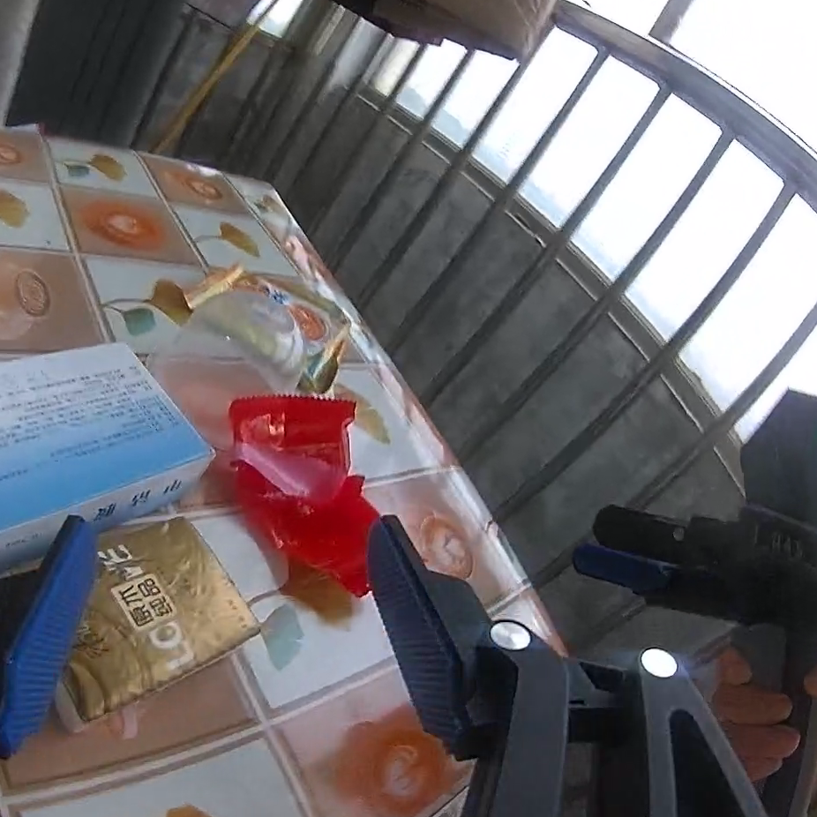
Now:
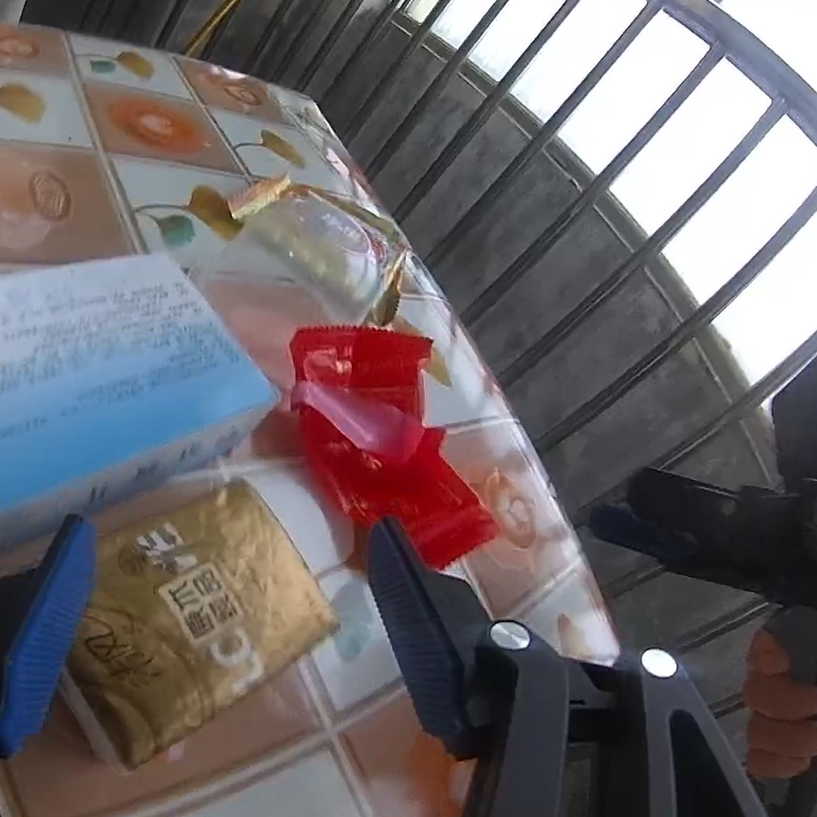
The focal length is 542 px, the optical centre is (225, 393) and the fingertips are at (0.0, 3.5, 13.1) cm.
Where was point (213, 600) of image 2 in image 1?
[153, 600]
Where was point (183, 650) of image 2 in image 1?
[127, 633]
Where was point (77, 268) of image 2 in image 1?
[53, 356]
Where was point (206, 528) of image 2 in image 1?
[150, 549]
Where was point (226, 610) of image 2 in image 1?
[163, 607]
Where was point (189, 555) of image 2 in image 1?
[136, 567]
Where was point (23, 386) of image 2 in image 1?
[10, 445]
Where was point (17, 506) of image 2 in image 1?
[7, 532]
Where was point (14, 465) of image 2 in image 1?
[4, 501]
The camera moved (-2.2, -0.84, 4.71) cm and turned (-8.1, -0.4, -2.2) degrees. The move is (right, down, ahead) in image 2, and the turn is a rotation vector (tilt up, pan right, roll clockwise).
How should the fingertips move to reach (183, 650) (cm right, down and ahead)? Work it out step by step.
Same point in image 1: (127, 633)
Lens distortion: noticeable, but triangulation still works here
Corrected for the turn = (127, 633) rotated by (8.1, 0.4, 2.2) degrees = (128, 542)
Shift in y = 542 - 650 = -108 px
Pixels from centre = 542 - 393 = 149 px
Depth = (focal length * move down - pixels from centre * move ahead) / shift = (542 * (-0.84) - 149 * 4.71) / (-108) = (-455.28 - 701.79) / (-108) = -1157.07 / (-108) = 10.7 cm
Right of the camera: about -0.9 cm
Down from the camera: about 5.5 cm
Offset = (right, down, depth) - fingertips = (-0.9, 5.5, 10.7) - (0.0, 3.5, 13.1) = (-0.9, 2.0, -2.4) cm
Between the fingers? maybe
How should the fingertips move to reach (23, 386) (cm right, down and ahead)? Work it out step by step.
Same point in image 1: (10, 445)
Lens distortion: too large to triangulate
Depth: about 13.5 cm
Right of the camera: about -5.3 cm
Down from the camera: about -0.2 cm
Offset = (right, down, depth) - fingertips = (-5.3, -0.2, 13.5) - (0.0, 3.5, 13.1) = (-5.3, -3.7, 0.4) cm
Between the fingers? no
